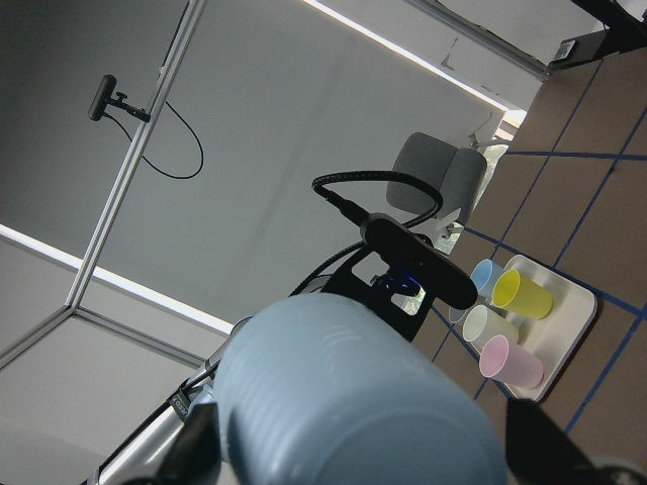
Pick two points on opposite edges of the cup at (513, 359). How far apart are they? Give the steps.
Physical size ≈ 6.2 cm
Opposite edges: (507, 382), (517, 346)
Apparent size = √((517 - 507)² + (382 - 346)²) = 37 px
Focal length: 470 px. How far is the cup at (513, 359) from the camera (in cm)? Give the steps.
Distance from the camera = focal length × physical size / apparent size = 470 × 6.2 / 37 = 78.8 cm
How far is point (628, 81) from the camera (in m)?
0.941
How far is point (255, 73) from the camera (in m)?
2.255
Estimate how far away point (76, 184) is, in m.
2.319
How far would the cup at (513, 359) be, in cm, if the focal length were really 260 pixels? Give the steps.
Distance from the camera = focal length × physical size / apparent size = 260 × 6.2 / 37 = 43.6 cm
